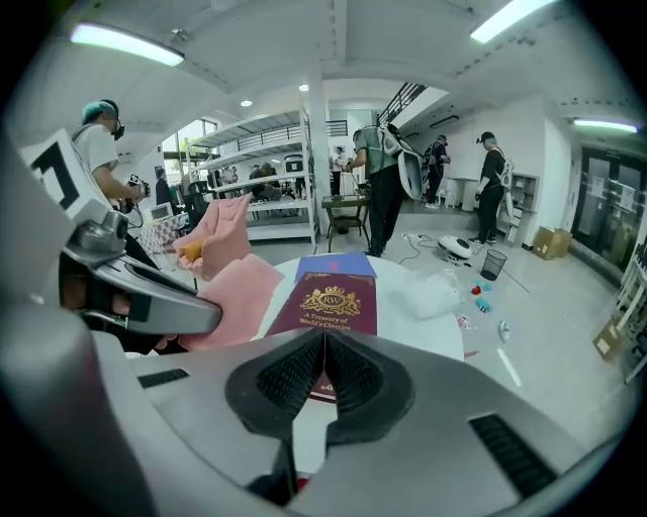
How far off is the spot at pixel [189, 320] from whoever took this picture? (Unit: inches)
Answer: The spot at pixel [189, 320] is at a depth of 3.4 inches.
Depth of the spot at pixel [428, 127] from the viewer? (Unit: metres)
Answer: In this image, the depth of the spot at pixel [428, 127] is roughly 3.282 metres.
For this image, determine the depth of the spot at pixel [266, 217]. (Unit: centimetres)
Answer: Seen from the camera, the spot at pixel [266, 217] lies at a depth of 300.7 centimetres.
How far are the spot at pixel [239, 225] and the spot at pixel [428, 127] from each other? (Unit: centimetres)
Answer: The vector from the spot at pixel [239, 225] to the spot at pixel [428, 127] has a length of 556.2 centimetres.
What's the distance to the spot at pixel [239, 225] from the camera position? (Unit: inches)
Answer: The camera is separated from the spot at pixel [239, 225] by 49.9 inches.
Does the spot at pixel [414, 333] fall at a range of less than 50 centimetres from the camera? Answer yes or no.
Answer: Yes.
